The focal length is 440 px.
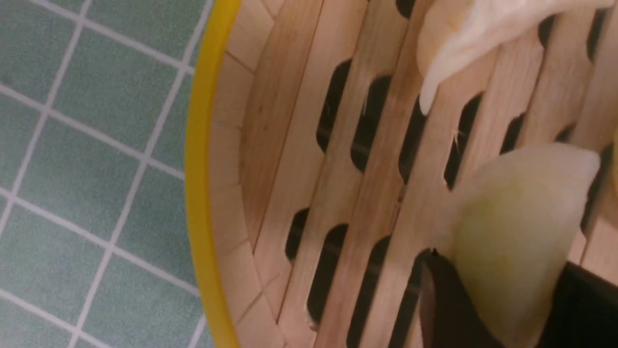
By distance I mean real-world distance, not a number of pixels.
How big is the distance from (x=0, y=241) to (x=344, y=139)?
15.9 cm

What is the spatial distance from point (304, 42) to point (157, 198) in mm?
89

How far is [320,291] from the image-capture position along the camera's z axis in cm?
15.2

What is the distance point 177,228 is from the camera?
0.182m

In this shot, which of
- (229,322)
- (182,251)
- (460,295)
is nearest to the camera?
(460,295)

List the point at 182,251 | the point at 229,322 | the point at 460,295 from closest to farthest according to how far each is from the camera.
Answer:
the point at 460,295 < the point at 229,322 < the point at 182,251

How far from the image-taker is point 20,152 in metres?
0.190

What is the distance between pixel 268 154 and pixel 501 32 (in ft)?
0.274

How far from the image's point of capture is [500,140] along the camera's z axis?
0.465 feet

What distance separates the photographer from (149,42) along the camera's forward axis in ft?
0.595

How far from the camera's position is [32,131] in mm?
189

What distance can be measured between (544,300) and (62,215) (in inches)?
7.23

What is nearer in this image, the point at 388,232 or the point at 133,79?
the point at 388,232

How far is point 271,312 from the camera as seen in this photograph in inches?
5.95

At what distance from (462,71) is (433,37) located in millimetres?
16

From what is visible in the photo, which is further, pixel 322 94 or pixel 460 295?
pixel 322 94

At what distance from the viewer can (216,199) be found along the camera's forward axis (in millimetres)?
122

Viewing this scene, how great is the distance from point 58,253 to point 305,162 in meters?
0.119

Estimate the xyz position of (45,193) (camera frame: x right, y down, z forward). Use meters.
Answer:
(-0.117, 0.005, 0.189)

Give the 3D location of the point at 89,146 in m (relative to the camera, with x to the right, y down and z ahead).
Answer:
(-0.096, -0.015, 0.186)

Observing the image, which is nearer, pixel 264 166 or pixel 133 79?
pixel 264 166

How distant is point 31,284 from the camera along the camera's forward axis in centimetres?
19.1

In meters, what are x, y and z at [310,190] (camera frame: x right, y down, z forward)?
(-0.003, 0.003, 0.151)
